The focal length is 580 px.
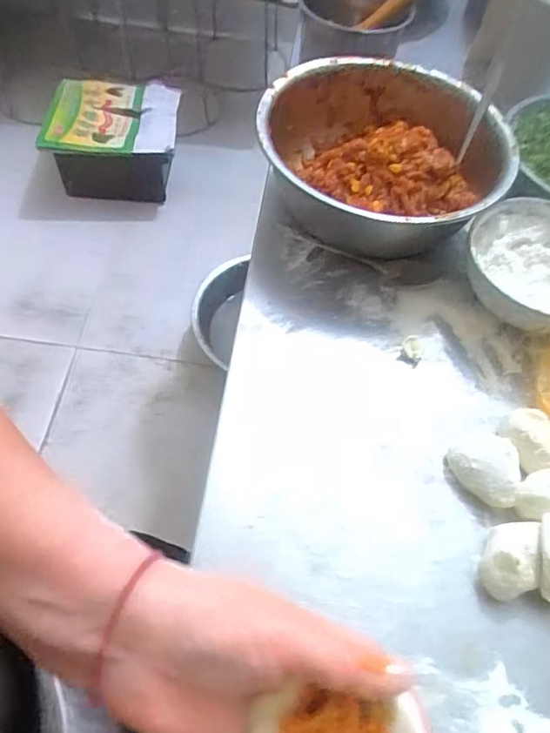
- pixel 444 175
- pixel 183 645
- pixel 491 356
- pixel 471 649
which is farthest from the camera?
pixel 444 175

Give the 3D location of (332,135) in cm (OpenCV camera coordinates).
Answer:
(6.4, -26.0, 65.4)

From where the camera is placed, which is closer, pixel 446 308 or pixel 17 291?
pixel 446 308

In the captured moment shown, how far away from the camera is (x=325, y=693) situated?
24.7 centimetres

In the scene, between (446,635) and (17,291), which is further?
(17,291)

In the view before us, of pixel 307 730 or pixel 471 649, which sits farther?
pixel 471 649

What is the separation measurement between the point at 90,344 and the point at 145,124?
24.65 inches

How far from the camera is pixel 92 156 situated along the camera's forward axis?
1.538 metres

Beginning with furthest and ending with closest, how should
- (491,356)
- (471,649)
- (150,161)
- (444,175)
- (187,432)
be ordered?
1. (150,161)
2. (187,432)
3. (444,175)
4. (491,356)
5. (471,649)

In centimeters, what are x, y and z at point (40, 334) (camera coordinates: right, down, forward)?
(-57.6, -7.8, 142.4)

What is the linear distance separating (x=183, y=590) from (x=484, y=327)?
1.317 ft

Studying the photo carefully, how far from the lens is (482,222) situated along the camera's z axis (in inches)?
21.39

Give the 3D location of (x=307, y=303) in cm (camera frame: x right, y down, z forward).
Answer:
(3.1, -6.0, 54.7)

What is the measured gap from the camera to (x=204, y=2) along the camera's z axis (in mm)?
1688

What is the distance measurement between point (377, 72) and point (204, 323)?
2.614 ft

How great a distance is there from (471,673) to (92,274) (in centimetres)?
132.9

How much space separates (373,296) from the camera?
553 mm

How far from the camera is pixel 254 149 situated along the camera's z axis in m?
1.669

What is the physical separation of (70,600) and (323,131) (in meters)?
0.560

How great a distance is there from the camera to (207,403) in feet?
4.435

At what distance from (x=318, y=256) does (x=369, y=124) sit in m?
0.191

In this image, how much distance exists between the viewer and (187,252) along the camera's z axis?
153.3 centimetres

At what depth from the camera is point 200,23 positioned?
1.821m
